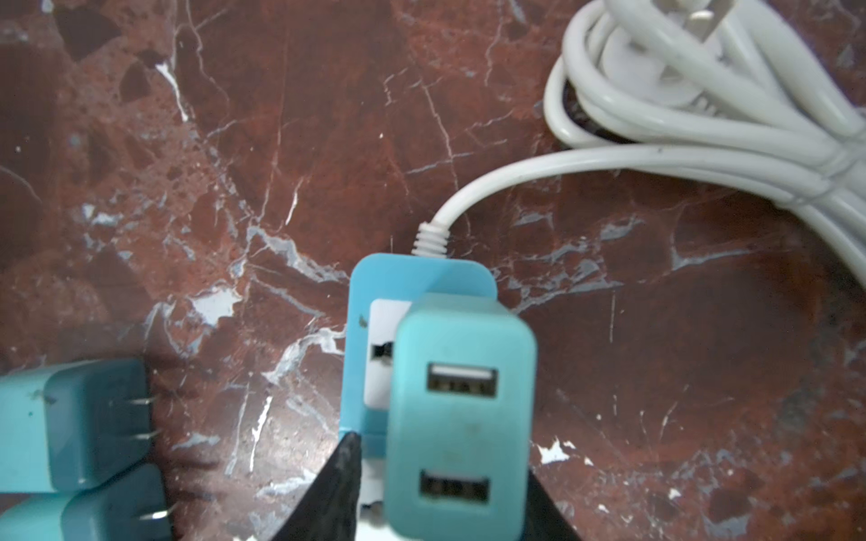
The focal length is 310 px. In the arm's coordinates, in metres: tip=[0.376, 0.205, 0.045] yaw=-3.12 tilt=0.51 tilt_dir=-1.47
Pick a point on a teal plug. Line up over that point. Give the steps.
Teal plug: at (462, 411)
Where the gripper would land: (427, 402)
Gap right in the picture ≈ 0.009 m
Gap up in the picture ≈ 0.026 m, ignoring height (the point only appears below the landing spot because of the viewpoint)
Picture right, in the arm's axes = (cos(yaw), sin(yaw)) = (cos(-3.12), sin(-3.12)) = (-1.000, -0.022)
Picture up, in the arm's axes = (-sin(yaw), cos(yaw)) = (0.022, -1.000)
Move = gap right · picture right + gap up · picture up = 0.009 · (-1.000, -0.022) + 0.026 · (0.022, -1.000) = (-0.008, -0.026) m
Goal = tip + move = (0.376, 0.205) + (-0.008, -0.026) = (0.368, 0.179) m
Distance to move = √((-0.008)² + (-0.026)²) = 0.027 m
Lined up before the move (within 0.02 m)? 0.027 ≥ 0.02, so no
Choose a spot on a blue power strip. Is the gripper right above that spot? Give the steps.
Blue power strip: at (375, 291)
Where the gripper would land: (427, 402)
Gap right in the picture ≈ -0.017 m
Gap up in the picture ≈ 0.045 m
Picture right, in the arm's axes = (cos(yaw), sin(yaw)) = (cos(-3.12), sin(-3.12)) = (-1.000, -0.022)
Picture up, in the arm's axes = (-sin(yaw), cos(yaw)) = (0.022, -1.000)
Move = gap right · picture right + gap up · picture up = -0.017 · (-1.000, -0.022) + 0.045 · (0.022, -1.000) = (0.018, -0.045) m
Goal = tip + move = (0.376, 0.205) + (0.018, -0.045) = (0.394, 0.160) m
Distance to move = √(0.018² + (-0.045)²) = 0.048 m
Lined up (within 0.02 m)? 0.048 ≥ 0.02, so no
